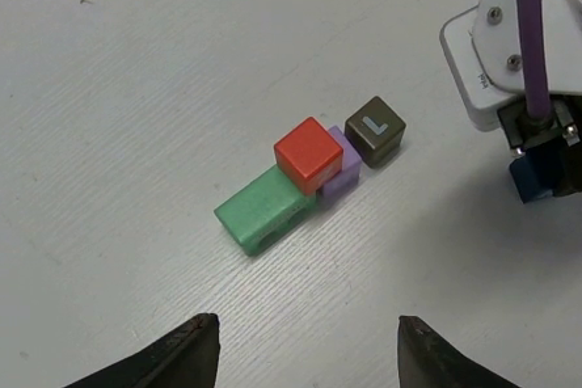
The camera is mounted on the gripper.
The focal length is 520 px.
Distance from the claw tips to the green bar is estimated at 18.3 cm.
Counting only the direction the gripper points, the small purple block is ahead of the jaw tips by 18.3 cm.
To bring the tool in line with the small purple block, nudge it right.
